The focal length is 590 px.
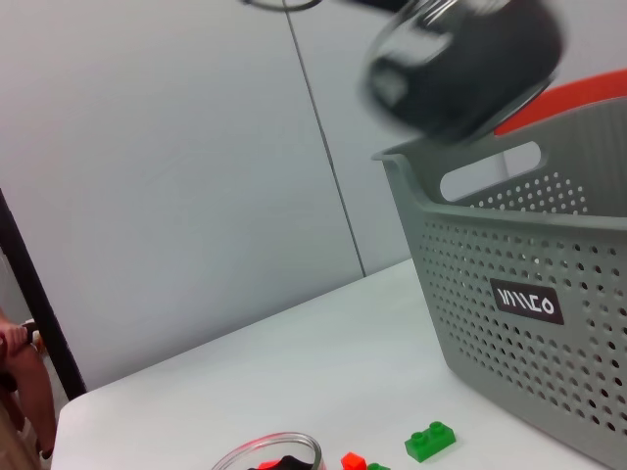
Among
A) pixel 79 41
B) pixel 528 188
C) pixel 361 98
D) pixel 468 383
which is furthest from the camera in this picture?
pixel 361 98

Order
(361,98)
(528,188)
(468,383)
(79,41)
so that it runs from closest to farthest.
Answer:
(468,383) → (528,188) → (79,41) → (361,98)

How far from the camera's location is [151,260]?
0.756 meters

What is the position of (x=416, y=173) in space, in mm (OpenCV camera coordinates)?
(82, -54, 500)

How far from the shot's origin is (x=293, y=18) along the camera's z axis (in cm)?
75.6

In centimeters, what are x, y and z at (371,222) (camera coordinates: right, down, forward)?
(7.4, -2.0, 83.1)

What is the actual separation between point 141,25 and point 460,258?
509 mm

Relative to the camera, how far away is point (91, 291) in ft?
2.447

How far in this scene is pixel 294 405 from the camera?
537mm

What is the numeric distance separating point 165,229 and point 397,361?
35.7 cm

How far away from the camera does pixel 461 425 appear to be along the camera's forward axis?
43.2cm

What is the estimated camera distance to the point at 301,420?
0.508 m

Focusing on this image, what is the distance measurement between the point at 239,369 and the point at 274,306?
0.542 ft

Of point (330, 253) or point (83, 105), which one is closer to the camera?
point (83, 105)

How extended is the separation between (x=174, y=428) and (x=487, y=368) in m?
0.307

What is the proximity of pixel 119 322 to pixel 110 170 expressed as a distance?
0.193m

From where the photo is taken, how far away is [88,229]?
732mm

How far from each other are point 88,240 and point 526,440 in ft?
1.822

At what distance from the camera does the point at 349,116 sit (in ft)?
2.615

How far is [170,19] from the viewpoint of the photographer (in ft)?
2.350

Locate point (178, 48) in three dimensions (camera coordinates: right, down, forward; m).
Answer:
(-0.170, -0.229, 0.724)

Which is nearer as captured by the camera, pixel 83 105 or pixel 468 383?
pixel 468 383

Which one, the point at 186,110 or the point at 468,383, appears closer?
the point at 468,383
